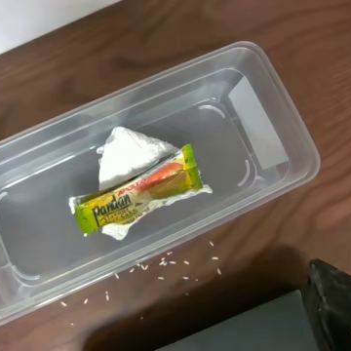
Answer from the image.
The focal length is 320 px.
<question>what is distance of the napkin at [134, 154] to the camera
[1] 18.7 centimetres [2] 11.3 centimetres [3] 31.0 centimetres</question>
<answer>[3] 31.0 centimetres</answer>
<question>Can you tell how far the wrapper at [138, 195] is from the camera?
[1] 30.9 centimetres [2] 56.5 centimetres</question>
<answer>[1] 30.9 centimetres</answer>
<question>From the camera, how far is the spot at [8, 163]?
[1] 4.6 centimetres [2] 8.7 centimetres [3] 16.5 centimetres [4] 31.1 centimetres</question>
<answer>[4] 31.1 centimetres</answer>
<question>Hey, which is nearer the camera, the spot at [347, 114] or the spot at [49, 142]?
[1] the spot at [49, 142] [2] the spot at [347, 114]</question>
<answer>[1] the spot at [49, 142]</answer>
